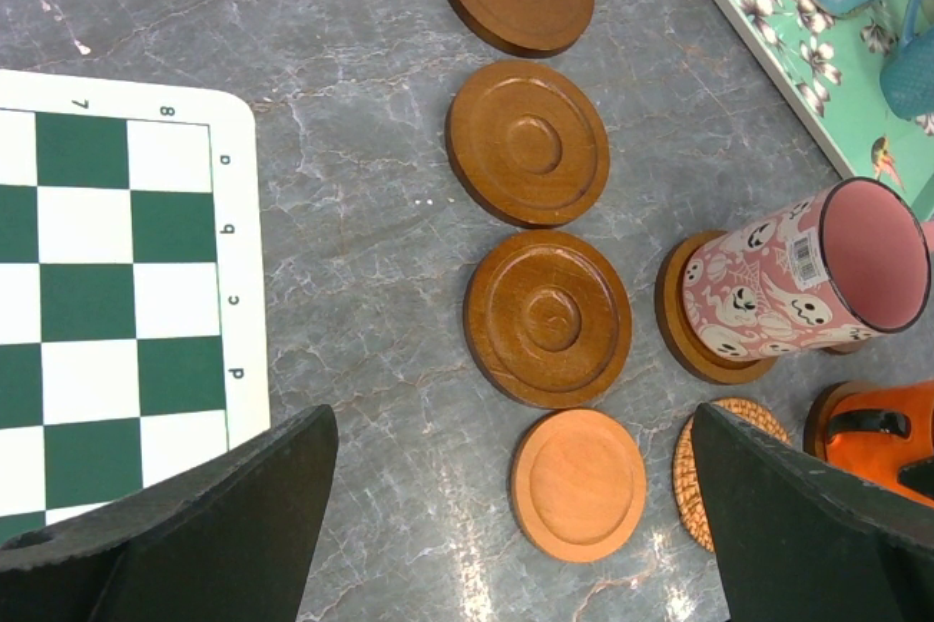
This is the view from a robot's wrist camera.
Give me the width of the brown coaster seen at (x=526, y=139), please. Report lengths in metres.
approx. 0.108m
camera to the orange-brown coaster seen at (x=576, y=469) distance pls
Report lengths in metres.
approx. 0.370m
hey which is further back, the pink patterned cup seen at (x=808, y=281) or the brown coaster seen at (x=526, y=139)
the brown coaster
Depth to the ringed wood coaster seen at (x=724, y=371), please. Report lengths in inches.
approx. 16.6in
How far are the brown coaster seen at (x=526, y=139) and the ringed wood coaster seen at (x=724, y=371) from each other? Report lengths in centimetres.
approx. 20.2cm
